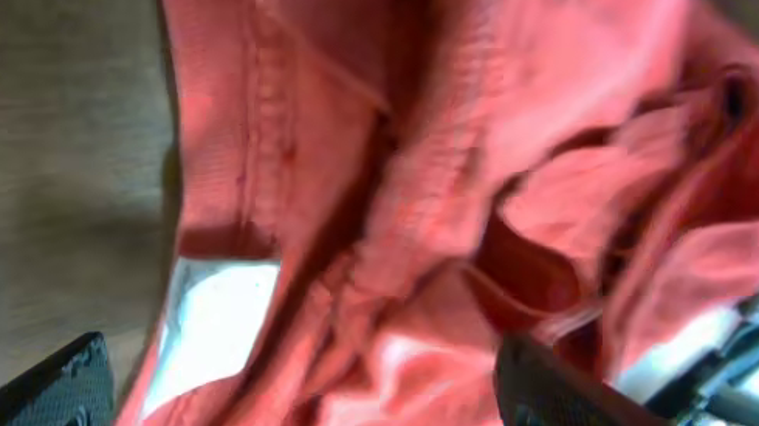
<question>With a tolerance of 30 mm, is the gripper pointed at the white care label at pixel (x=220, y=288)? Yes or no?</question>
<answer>Yes</answer>
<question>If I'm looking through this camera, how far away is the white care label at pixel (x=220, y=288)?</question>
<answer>About 109 mm</answer>
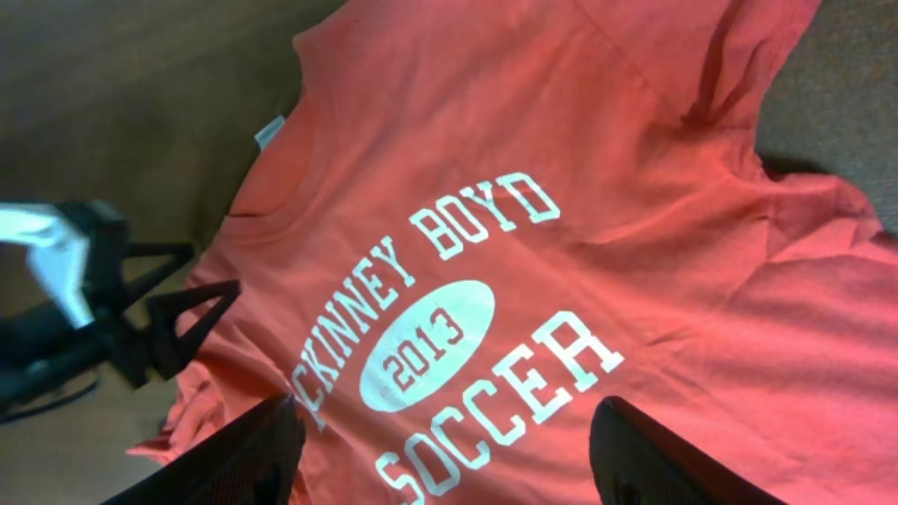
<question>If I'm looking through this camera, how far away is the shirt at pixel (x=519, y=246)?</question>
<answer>About 306 mm</answer>
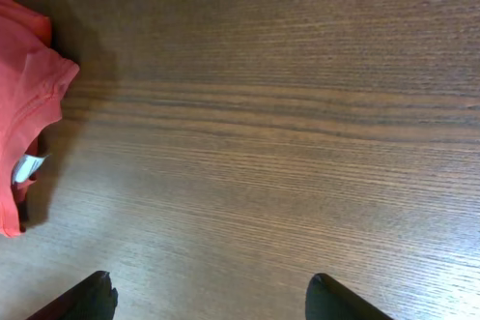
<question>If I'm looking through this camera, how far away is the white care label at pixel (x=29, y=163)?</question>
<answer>About 298 mm</answer>
